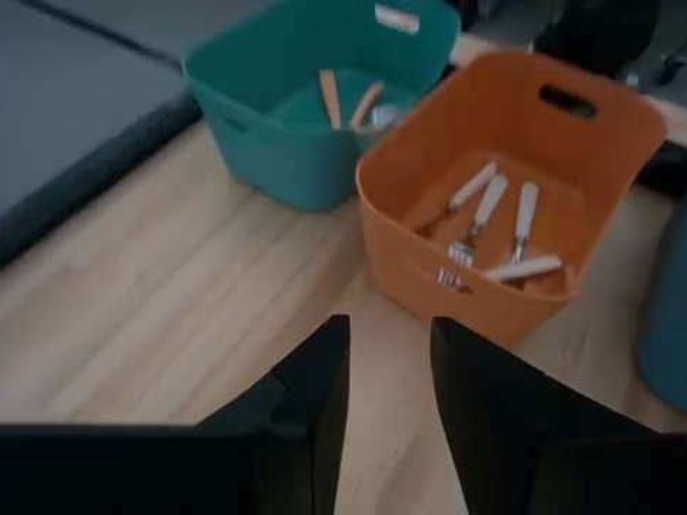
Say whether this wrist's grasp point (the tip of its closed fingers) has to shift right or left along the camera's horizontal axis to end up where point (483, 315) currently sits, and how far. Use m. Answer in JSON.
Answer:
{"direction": "right", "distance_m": 0.088}

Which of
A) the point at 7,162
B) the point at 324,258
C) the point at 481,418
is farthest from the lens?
the point at 7,162

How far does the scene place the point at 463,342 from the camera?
0.089m

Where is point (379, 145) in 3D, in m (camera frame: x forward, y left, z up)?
(0.355, -0.028, 0.086)

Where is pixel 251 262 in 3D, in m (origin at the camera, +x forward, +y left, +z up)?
(0.439, 0.086, -0.005)

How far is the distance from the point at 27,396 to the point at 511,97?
51.3 centimetres

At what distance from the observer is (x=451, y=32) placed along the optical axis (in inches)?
19.59

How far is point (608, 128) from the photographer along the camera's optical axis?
17.36 inches

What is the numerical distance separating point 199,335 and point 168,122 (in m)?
0.276

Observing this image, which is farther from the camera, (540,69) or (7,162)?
(7,162)

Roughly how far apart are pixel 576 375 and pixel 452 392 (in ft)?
1.146

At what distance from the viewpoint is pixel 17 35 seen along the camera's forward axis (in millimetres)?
2281

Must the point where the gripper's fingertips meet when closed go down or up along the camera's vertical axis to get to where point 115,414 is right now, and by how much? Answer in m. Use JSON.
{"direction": "down", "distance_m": 0.098}

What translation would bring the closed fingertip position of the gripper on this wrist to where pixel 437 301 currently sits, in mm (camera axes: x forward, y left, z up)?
(250, -60, -14)

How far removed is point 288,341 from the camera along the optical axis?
0.392m

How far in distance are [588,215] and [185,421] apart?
1.431 feet

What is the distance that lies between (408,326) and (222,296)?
167 mm

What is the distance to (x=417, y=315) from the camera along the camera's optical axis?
0.411 meters

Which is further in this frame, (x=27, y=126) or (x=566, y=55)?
(x=27, y=126)

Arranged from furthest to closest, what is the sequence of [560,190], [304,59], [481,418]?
1. [304,59]
2. [560,190]
3. [481,418]

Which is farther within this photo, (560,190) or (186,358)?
(560,190)

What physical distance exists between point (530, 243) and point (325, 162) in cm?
22.2

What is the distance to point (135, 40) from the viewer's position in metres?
2.283

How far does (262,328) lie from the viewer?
0.399 metres

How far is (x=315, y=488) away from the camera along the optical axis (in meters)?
0.063

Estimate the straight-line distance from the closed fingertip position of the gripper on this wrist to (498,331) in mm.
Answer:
250

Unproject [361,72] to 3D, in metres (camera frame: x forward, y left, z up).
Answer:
(0.610, -0.024, 0.244)
